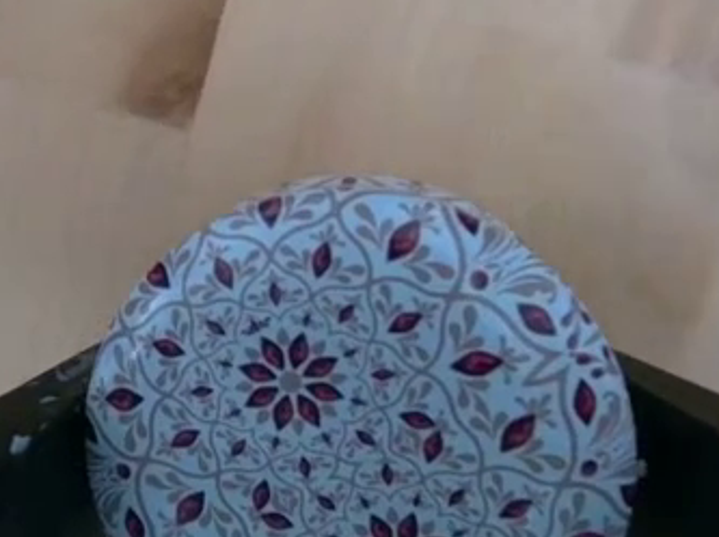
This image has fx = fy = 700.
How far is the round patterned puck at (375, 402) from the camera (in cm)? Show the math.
Actual size ≈ 6.1 cm
Opposite edges: (87, 402), (629, 402)
Apparent size = 629 − 87 = 542 px
Depth = focal length × actual size / apparent size = 700 × 6.1 / 542 = 7.9 cm
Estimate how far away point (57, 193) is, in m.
0.143
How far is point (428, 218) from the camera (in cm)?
7.4
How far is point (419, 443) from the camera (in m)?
0.077
